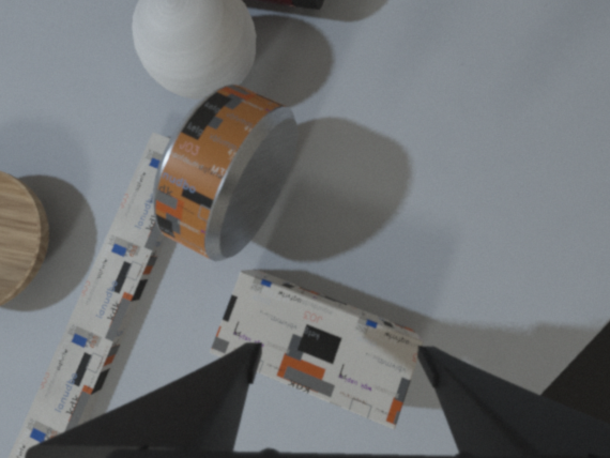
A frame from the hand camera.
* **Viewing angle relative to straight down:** 8°
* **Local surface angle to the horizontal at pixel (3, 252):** 0°
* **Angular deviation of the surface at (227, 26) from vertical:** 40°
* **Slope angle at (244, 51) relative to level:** 79°
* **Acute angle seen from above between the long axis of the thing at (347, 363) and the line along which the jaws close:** 19°
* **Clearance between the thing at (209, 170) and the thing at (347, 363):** 0.3 inches
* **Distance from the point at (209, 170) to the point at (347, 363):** 4.5 inches
